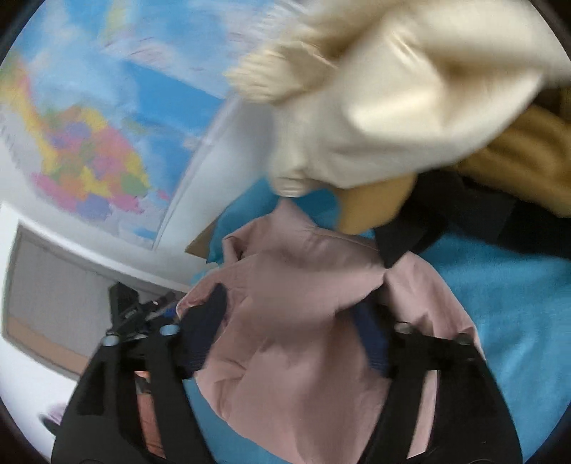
Question: Of the spot at pixel x=206, y=202 and the spot at pixel x=222, y=121, which one is farther from the camera?
Answer: The spot at pixel x=206, y=202.

Question: Of the spot at pixel x=174, y=387 and the spot at pixel x=224, y=156, which one is farther from the camera?
Answer: The spot at pixel x=224, y=156.

Question: Of the spot at pixel x=217, y=150 and the spot at pixel x=125, y=214, which one is farther from the camera?
Answer: The spot at pixel x=125, y=214.

Question: Please report the distance between the lens and the spot at pixel x=261, y=126.
Answer: About 10.5 inches.

